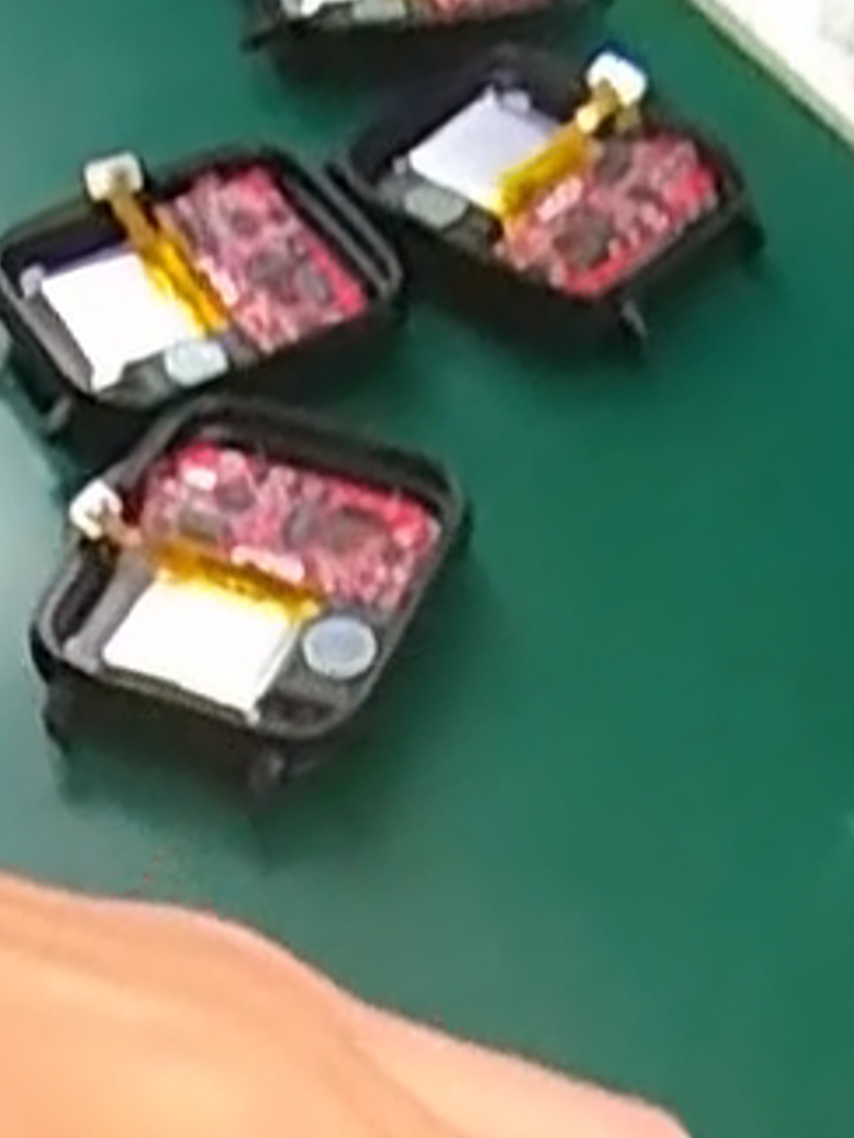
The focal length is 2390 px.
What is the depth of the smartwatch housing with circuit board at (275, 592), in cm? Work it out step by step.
Opposite edges: (67, 511), (419, 622)
Physical size ≈ 3.8 cm
Size in the image = √((419 - 67)² + (622 - 511)²) = 369 px
Distance = focal length · physical size / size in the image = 2390 · 3.8 / 369 = 24.6 cm
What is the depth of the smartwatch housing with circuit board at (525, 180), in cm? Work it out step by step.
Opposite edges: (432, 87), (644, 343)
Physical size ≈ 4.0 cm
Size in the image = √((644 - 432)² + (343 - 87)²) = 332 px
Distance = focal length · physical size / size in the image = 2390 · 4.0 / 332 = 28.8 cm
